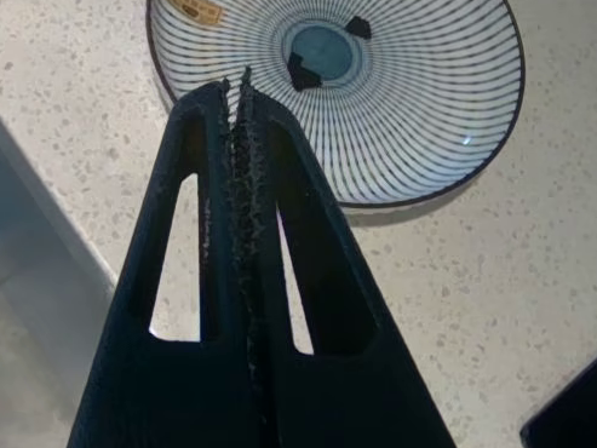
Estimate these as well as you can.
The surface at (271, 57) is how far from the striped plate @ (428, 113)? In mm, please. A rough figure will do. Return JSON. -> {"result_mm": 81}
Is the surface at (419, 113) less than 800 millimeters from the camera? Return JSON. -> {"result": true}
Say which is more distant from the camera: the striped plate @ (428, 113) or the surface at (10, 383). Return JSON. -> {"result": "surface at (10, 383)"}
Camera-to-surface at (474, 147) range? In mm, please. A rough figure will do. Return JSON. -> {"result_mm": 385}
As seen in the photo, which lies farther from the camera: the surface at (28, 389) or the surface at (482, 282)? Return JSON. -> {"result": "surface at (28, 389)"}
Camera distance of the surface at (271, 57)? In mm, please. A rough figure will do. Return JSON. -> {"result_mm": 383}
